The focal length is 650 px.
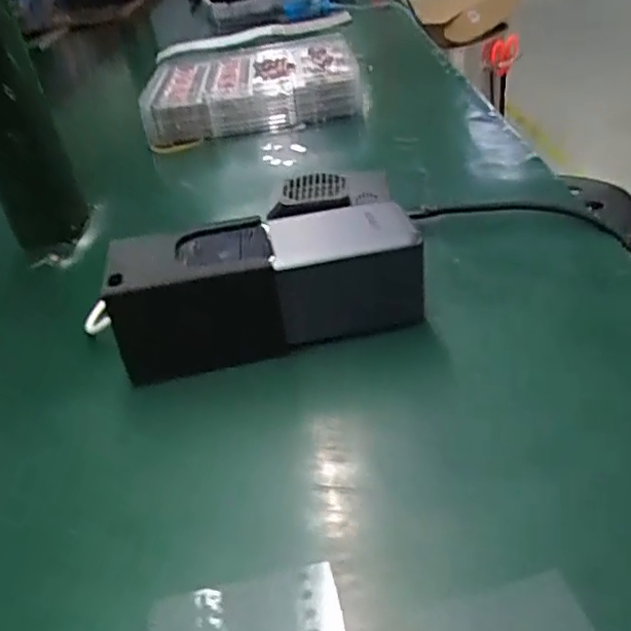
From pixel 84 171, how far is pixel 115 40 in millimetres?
331

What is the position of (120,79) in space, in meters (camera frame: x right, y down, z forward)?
(-0.426, -0.516, 1.418)

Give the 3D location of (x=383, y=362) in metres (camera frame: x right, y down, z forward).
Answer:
(0.035, 0.024, 0.328)

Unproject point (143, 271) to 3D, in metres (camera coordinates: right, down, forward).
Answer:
(-0.082, -0.021, 0.308)

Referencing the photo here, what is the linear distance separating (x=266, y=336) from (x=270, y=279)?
33mm

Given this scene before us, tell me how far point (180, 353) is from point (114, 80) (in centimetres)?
126.0

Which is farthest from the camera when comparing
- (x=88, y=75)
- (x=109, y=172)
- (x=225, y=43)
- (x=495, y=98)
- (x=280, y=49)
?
(x=495, y=98)

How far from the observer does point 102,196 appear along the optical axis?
5.206 ft

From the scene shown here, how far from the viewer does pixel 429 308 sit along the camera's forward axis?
0.353 metres

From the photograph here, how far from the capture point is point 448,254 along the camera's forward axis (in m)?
0.392

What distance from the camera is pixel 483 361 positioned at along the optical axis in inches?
12.48

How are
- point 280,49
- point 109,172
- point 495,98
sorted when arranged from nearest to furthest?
point 280,49 < point 109,172 < point 495,98

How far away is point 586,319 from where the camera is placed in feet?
1.061

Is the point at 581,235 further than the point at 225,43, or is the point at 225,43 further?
the point at 225,43

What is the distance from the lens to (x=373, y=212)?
0.340 meters

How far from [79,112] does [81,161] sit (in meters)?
0.128

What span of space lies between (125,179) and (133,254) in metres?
1.331

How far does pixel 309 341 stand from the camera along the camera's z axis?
334 millimetres

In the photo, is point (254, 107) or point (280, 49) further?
point (280, 49)

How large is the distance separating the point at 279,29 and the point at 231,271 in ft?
2.578

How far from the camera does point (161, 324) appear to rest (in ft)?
1.017

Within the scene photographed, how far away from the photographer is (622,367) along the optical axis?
0.292 m

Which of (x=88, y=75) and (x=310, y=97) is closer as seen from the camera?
(x=310, y=97)
